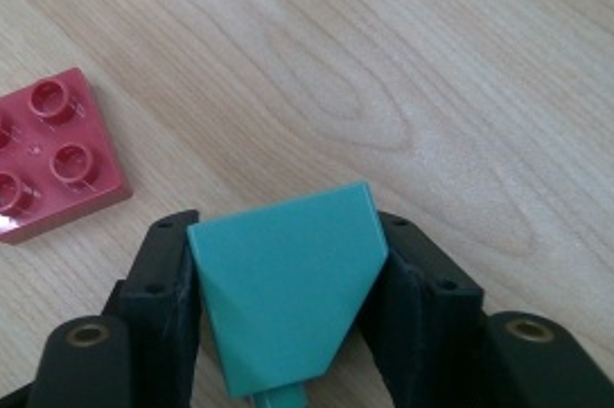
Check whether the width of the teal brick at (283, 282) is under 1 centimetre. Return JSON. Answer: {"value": false}
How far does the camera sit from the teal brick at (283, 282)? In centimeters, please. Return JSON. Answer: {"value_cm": 7.8}
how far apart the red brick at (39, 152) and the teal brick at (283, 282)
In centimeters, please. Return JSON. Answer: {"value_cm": 6.5}
